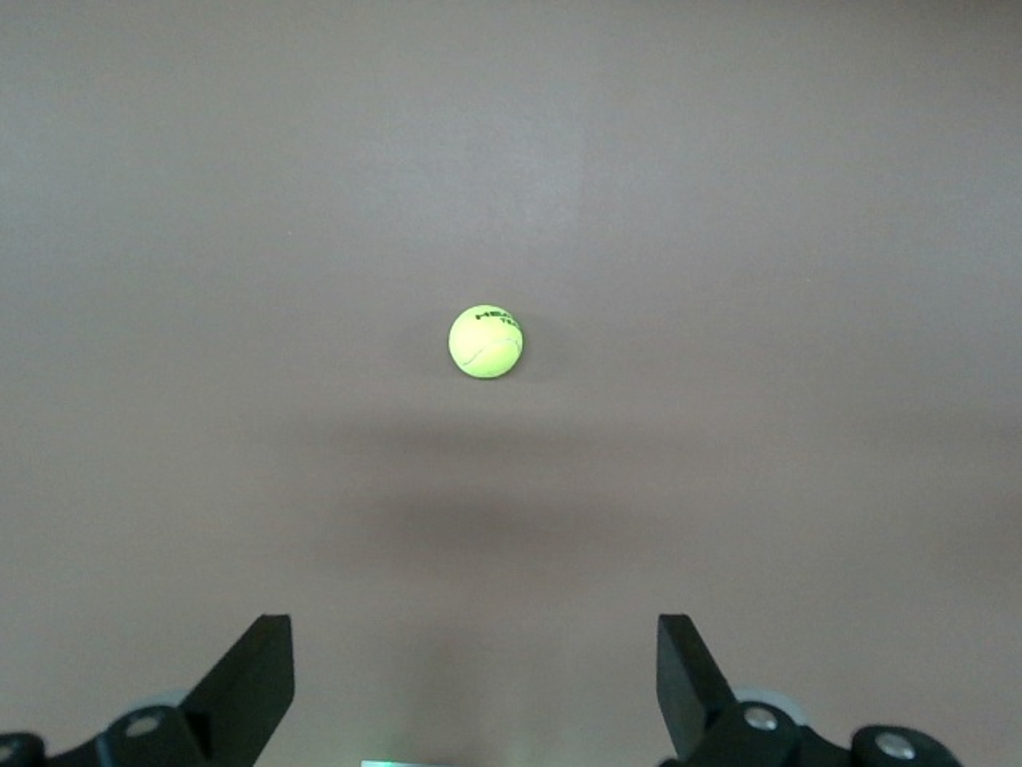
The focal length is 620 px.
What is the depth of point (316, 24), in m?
0.544
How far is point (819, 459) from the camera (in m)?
0.615
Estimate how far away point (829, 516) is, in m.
0.626
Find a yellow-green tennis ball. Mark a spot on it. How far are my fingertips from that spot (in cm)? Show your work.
Where the fingertips would meet: at (477, 624), depth ≈ 16.4 cm
Yellow-green tennis ball: at (484, 342), depth ≈ 53.8 cm
Forward = object depth - fingertip depth = 53.8 - 16.4 = 37.4 cm
Right of the fingertips ≈ -1.7 cm
Down from the fingertips ≈ -10.4 cm
Total distance = √(forward² + right² + down²) = √(37.4² + (-1.7)² + (-10.4)²) = 38.9 cm
